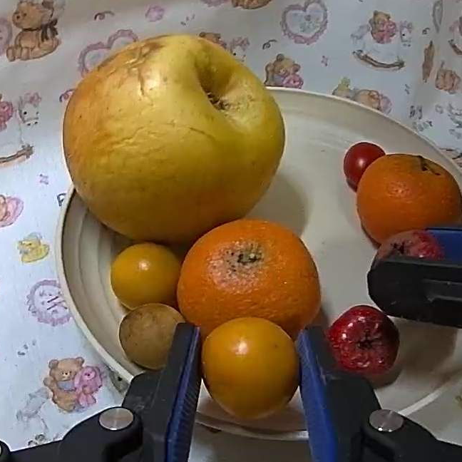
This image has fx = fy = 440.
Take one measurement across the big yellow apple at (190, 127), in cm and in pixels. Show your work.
Actual span ≈ 8.5 cm
Edges: (73, 184), (267, 91)
Span in pixels = √((267 − 73)² + (184 − 91)²) = 215 px
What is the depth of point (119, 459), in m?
0.069
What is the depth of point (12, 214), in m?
0.211
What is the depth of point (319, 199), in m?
0.219
